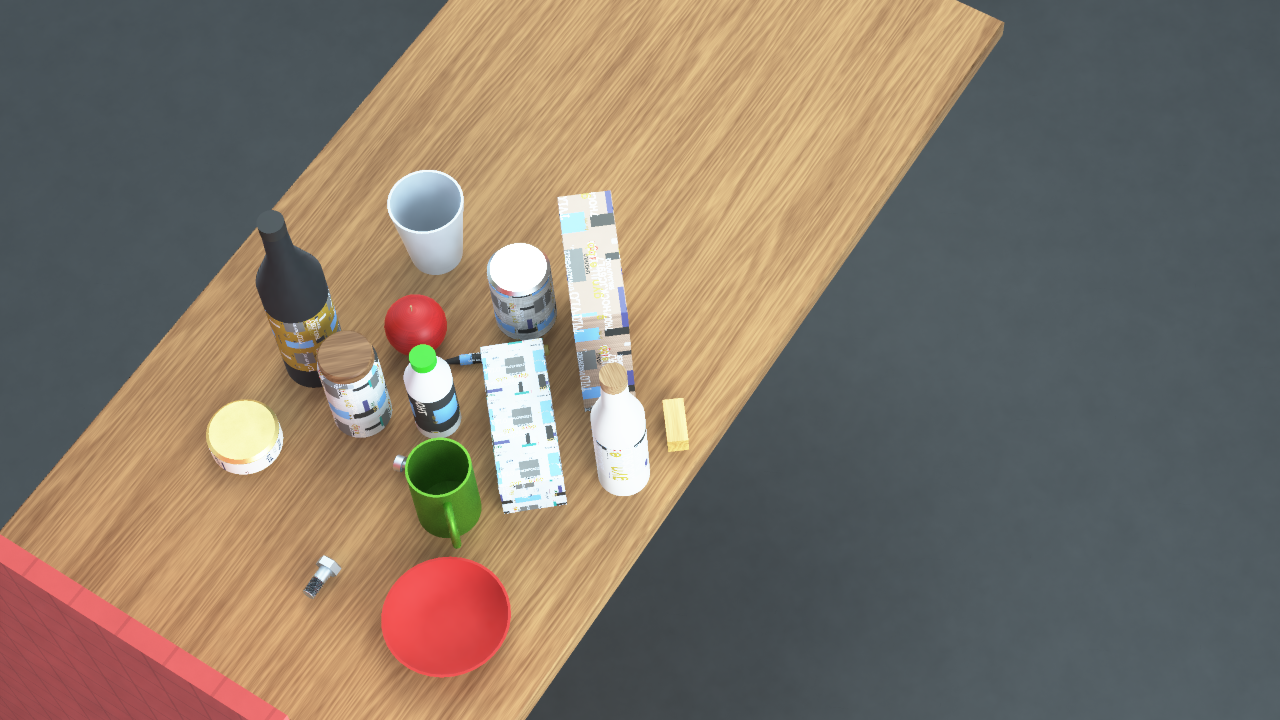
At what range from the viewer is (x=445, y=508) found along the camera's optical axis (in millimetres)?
2488

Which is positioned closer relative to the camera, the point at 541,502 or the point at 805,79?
the point at 541,502

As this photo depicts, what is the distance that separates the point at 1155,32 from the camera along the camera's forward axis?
399.0cm

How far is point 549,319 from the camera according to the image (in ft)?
8.782

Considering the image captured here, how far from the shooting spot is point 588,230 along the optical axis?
2514 millimetres

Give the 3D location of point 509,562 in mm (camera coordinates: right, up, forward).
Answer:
(-147, -228, 2552)

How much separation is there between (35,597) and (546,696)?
5.074ft

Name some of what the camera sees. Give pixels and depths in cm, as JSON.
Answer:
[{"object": "block", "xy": [675, 424], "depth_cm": 260.2}, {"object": "jar", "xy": [354, 384], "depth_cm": 253.1}]

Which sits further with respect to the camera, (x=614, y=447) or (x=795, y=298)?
(x=795, y=298)

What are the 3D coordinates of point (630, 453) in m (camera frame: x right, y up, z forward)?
(-0.010, -0.103, 2.500)

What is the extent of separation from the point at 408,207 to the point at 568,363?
27.2cm

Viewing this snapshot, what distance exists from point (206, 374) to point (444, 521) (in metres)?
0.374

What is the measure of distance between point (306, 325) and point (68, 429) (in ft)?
4.183

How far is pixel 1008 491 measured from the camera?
3561 mm

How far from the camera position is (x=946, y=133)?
3.904 metres

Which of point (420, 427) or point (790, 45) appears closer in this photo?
point (420, 427)

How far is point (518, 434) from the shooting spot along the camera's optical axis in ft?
8.379

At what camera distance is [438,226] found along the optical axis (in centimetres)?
276.4
